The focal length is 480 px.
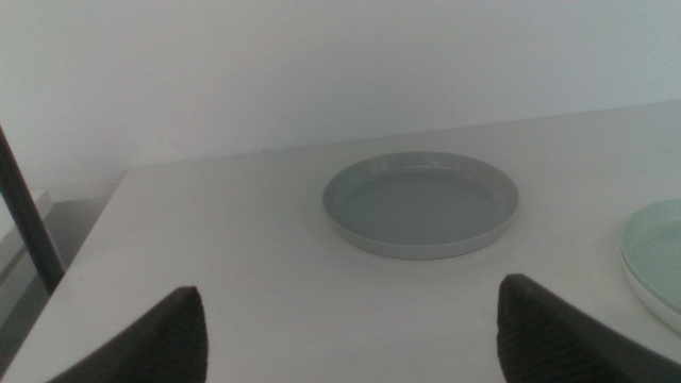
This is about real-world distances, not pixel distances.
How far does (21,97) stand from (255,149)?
287 millimetres

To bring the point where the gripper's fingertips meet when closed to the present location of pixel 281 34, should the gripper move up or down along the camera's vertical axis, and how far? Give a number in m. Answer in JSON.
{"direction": "up", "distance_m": 0.221}

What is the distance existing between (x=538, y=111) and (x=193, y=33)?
0.460 m

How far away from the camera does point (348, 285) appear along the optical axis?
395mm

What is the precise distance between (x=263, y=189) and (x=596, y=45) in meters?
0.465

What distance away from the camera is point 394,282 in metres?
0.395

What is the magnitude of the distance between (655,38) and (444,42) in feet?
0.928

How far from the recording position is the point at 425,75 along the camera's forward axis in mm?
622

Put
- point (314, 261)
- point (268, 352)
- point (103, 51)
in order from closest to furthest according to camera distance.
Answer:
point (268, 352) < point (314, 261) < point (103, 51)

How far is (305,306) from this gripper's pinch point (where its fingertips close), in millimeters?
266

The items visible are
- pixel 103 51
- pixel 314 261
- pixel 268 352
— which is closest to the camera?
pixel 268 352

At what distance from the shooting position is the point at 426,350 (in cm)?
33.2

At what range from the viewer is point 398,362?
0.325 metres

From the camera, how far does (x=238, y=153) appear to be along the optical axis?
64.7 centimetres

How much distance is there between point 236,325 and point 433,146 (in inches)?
14.31

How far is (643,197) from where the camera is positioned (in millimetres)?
475

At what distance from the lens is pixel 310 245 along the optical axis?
450mm

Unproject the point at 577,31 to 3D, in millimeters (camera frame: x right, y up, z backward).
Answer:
(301, 204, -616)

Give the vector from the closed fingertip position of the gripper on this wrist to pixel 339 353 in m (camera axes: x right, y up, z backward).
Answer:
(-0.004, -0.082, -0.216)

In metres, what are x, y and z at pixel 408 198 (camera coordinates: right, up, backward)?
(0.071, -0.007, -0.503)

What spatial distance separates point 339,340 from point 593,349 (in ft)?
0.918

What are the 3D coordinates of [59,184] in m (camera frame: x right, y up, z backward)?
(-0.374, 0.010, -0.645)

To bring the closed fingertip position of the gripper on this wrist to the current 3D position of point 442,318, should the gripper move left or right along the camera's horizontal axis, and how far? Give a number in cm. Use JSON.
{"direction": "right", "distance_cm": 7.1}

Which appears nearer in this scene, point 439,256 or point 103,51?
point 439,256

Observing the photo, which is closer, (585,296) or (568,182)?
(585,296)

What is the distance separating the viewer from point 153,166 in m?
0.646
